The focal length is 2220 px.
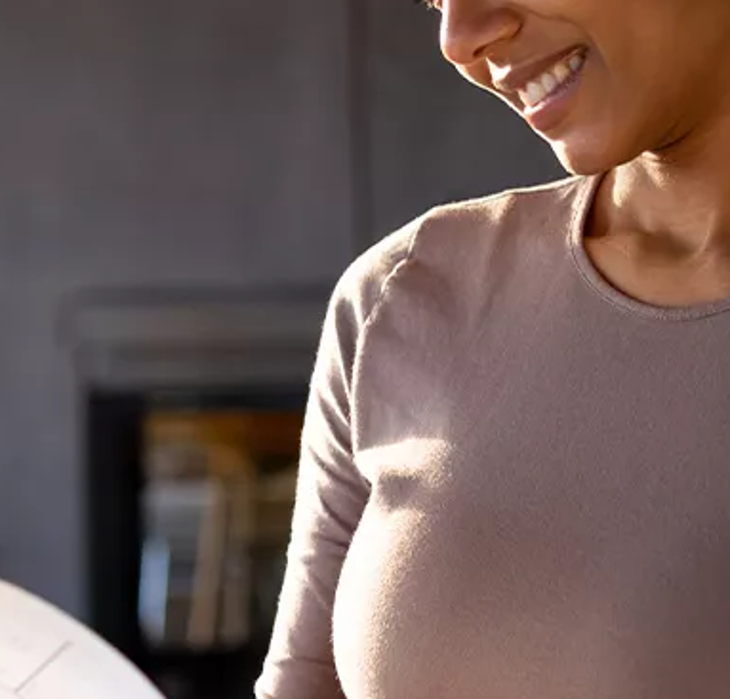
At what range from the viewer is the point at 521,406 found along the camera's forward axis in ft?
3.78

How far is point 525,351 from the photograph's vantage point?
3.84ft

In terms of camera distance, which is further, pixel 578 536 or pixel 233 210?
pixel 233 210

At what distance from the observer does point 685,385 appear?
1103 millimetres

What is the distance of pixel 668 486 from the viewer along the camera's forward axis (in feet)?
3.55

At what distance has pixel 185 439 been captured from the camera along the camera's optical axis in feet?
14.7

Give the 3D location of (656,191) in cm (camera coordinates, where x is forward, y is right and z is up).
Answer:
(119, 16, 9)

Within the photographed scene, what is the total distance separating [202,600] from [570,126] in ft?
11.3

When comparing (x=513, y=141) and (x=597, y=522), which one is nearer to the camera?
(x=597, y=522)

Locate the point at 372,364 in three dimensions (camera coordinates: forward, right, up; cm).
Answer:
(123, 0, -1)

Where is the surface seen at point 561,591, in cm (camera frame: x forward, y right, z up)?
(108, 10, -12)

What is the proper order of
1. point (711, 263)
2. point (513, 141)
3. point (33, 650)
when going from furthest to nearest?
point (513, 141)
point (711, 263)
point (33, 650)

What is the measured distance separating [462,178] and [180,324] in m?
0.62

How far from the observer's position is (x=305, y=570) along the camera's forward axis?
1253 millimetres

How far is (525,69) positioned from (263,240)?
129 inches

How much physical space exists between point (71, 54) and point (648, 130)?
3.36m

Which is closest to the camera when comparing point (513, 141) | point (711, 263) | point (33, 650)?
point (33, 650)

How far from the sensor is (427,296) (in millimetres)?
1228

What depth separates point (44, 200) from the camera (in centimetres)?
438

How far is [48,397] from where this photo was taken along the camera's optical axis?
4.39 meters

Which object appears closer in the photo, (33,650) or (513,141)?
(33,650)

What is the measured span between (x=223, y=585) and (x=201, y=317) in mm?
547

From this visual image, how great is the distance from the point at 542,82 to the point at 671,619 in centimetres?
27
